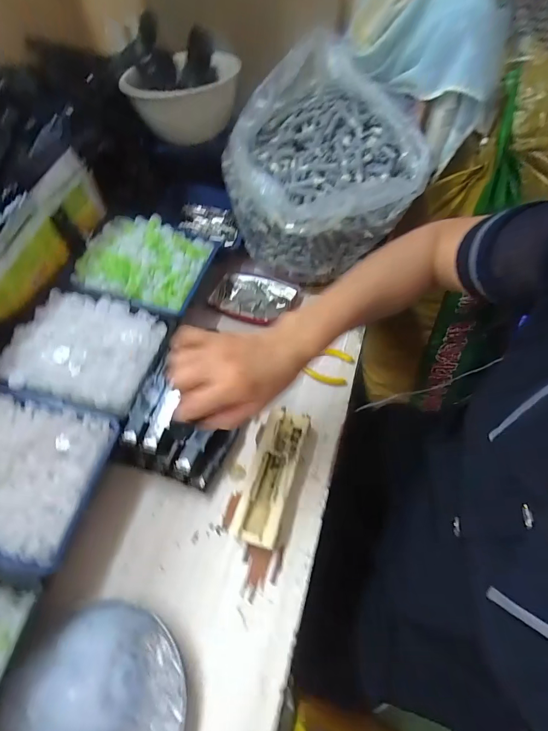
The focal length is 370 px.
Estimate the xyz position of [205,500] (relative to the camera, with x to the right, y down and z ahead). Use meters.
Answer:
(-0.072, 0.142, 0.389)

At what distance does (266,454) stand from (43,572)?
22.1 centimetres

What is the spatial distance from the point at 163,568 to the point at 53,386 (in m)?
0.220

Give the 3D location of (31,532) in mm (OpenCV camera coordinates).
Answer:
(-214, 148, 327)

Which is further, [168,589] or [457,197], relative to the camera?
[457,197]

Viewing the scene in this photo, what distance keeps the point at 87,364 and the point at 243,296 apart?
0.768 ft

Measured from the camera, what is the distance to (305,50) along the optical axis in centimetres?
47.6

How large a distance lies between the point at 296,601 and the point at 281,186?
17.96 inches

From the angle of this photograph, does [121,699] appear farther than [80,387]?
No

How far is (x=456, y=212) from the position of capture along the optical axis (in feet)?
1.655

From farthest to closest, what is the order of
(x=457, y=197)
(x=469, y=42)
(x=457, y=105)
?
1. (x=457, y=197)
2. (x=457, y=105)
3. (x=469, y=42)

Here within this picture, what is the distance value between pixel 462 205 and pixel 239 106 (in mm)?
328

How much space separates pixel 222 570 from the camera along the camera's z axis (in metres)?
0.357

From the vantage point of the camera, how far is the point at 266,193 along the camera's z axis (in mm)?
435

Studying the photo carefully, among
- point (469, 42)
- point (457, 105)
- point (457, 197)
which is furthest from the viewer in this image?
point (457, 197)

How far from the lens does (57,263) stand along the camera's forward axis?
48.2 centimetres

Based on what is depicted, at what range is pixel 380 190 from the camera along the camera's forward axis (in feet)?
1.464

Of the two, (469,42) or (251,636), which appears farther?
(469,42)

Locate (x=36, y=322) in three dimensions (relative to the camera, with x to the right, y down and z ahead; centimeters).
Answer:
(-27.3, -4.9, 42.4)

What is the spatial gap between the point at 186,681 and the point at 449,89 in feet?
2.185

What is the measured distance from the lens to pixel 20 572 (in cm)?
31.4

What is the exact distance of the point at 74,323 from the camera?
0.432m

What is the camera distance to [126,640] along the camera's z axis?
322 millimetres
